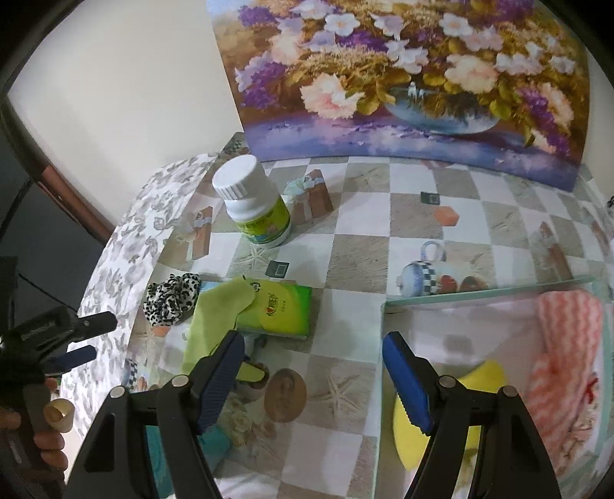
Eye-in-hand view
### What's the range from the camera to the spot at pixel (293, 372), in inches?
around 8.2 in

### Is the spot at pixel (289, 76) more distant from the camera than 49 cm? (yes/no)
no

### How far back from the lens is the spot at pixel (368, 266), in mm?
around 241 mm

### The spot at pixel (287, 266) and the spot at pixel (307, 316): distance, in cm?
around 7.5 cm

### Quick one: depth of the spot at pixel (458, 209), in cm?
around 24.3 cm

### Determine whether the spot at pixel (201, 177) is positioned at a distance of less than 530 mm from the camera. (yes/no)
yes

